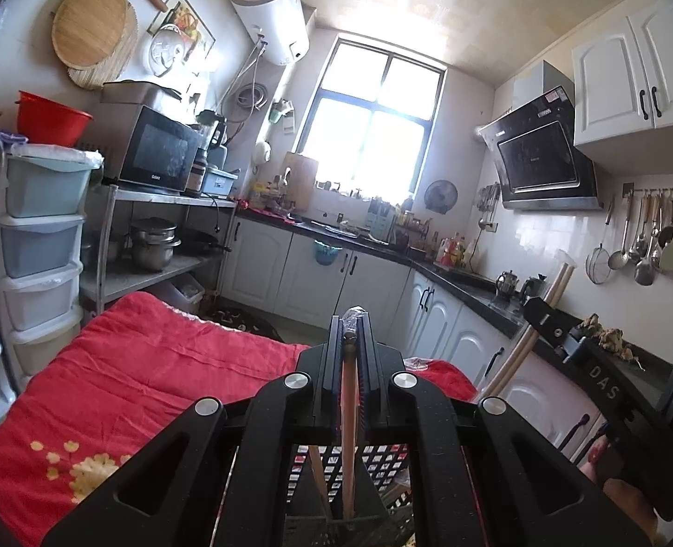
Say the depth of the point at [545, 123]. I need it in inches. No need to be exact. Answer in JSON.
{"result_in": 39}
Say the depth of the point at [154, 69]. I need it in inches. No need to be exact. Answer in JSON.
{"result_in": 34}
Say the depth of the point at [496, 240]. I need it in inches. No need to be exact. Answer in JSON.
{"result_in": 72}
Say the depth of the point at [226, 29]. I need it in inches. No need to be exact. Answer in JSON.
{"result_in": 48}
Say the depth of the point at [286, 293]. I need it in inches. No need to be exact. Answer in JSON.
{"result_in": 76}
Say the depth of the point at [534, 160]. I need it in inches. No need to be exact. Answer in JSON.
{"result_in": 48}
